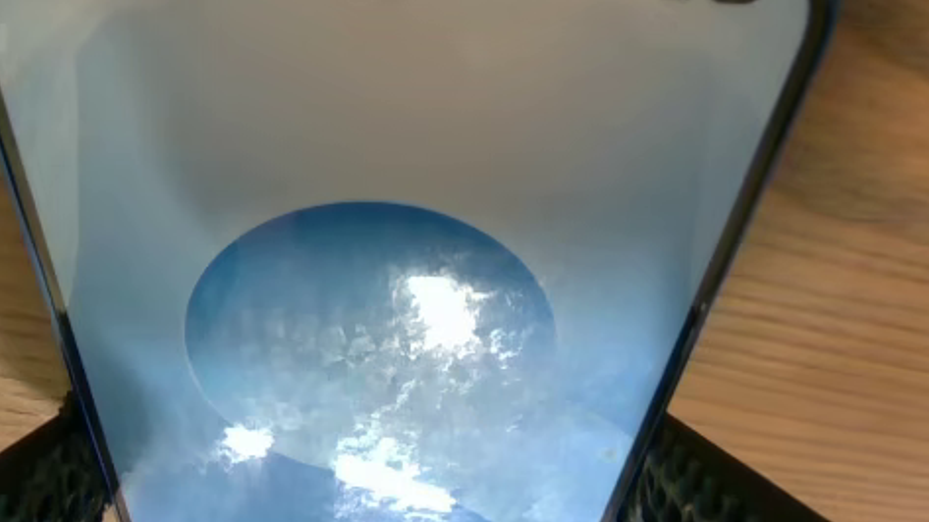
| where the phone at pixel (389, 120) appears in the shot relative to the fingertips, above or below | above |
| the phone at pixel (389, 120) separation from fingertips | 2.2 in |
